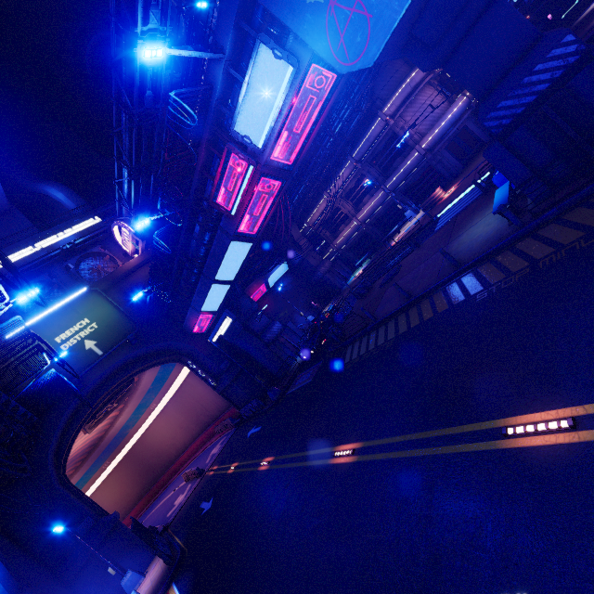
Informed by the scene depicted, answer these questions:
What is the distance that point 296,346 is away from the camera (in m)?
29.7

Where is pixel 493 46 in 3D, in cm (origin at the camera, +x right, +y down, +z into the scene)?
(643, -819, 973)

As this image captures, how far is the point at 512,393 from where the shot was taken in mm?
6289

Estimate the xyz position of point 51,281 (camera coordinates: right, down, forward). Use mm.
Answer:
(-22743, -1419, 27516)

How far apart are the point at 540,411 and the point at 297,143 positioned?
12.2 m

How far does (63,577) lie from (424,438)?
23830mm

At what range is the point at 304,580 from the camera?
741cm

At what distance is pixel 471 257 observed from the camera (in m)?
12.3

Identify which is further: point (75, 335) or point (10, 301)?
point (75, 335)

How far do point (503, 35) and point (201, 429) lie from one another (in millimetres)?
44935

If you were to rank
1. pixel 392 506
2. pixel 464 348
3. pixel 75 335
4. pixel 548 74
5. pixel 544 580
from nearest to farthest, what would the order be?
pixel 544 580 → pixel 392 506 → pixel 464 348 → pixel 548 74 → pixel 75 335

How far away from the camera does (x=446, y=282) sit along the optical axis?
13016mm

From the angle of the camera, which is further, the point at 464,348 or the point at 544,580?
the point at 464,348

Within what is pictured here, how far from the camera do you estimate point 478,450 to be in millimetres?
6008

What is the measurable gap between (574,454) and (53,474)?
28303 mm

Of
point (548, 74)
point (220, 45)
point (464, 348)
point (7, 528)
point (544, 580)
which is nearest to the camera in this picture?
point (544, 580)

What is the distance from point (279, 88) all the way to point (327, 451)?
13.4 meters

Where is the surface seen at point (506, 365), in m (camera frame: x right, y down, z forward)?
(4.93, 1.61, 6.99)

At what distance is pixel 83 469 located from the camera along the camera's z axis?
42812mm

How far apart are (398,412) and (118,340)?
2422 cm

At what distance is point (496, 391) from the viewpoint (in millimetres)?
6699

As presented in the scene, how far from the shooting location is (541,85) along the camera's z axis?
955 cm

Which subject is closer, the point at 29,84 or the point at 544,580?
the point at 544,580
